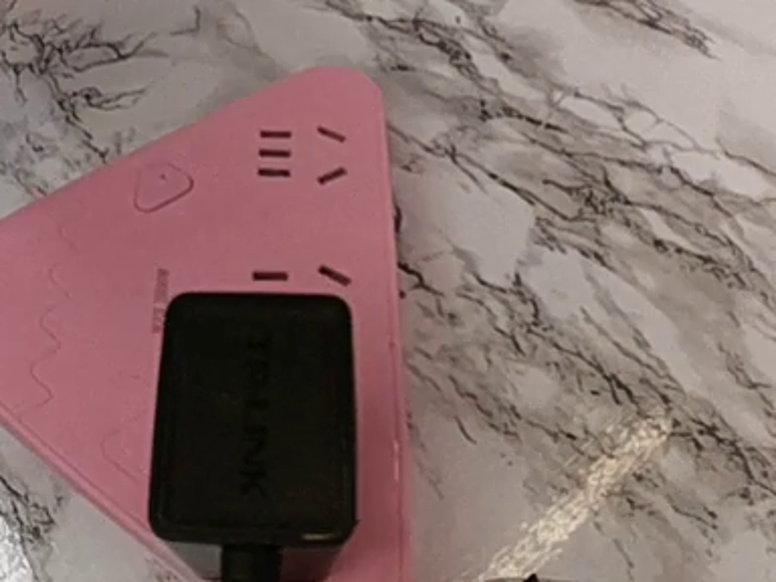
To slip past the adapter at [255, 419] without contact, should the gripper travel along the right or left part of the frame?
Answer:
Right.
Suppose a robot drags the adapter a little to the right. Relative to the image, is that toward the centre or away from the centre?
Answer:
Toward the centre.
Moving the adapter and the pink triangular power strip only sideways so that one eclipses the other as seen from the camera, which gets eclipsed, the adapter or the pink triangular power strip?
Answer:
The pink triangular power strip.
